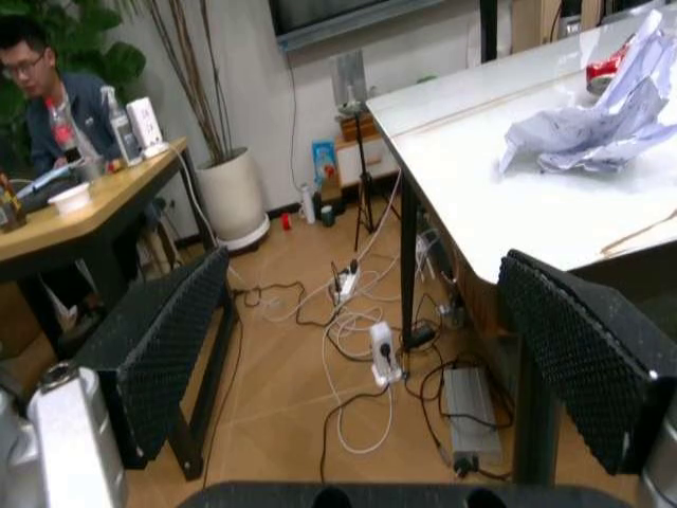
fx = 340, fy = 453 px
Measured in 3D, the distance from point (x=369, y=385) to point (x=110, y=389) is 49.4 inches.
Measured in 3D, the distance from point (x=471, y=392) to point (x=271, y=245) is 63.1 inches.
The camera is separated from point (x=471, y=392) by 43.1 inches.
In the depth comparison of point (x=276, y=296) and point (x=369, y=385), the closer one is point (x=369, y=385).
From the lens, point (x=271, y=245) is about 93.4 inches away.
